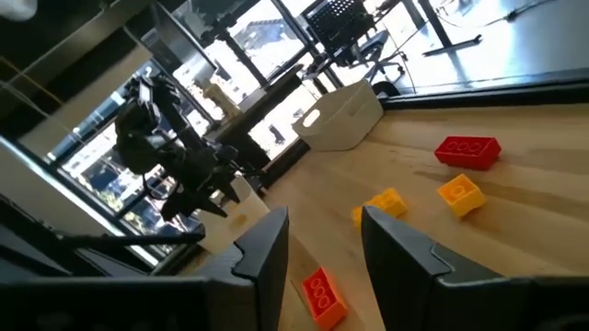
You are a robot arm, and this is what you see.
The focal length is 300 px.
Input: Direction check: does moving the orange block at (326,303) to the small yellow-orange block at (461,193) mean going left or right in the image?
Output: Right
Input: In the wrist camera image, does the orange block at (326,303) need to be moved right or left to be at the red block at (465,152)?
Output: Right
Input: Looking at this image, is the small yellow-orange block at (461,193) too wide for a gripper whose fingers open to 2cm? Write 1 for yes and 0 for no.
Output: 1
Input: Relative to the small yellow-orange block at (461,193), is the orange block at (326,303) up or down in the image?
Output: Down
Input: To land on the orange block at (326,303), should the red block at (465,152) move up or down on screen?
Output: Down
